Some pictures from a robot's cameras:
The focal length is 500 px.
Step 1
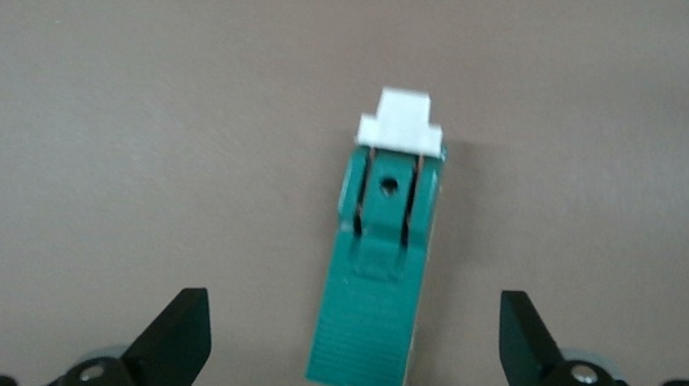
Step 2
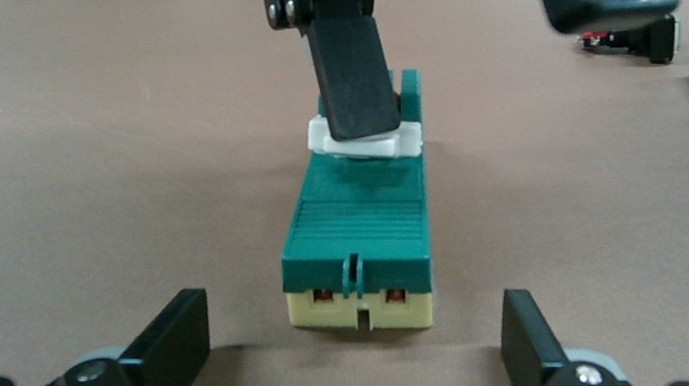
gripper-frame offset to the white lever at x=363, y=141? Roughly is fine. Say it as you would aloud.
right zero inches, up two inches and forward zero inches
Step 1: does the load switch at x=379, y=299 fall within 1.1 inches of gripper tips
no
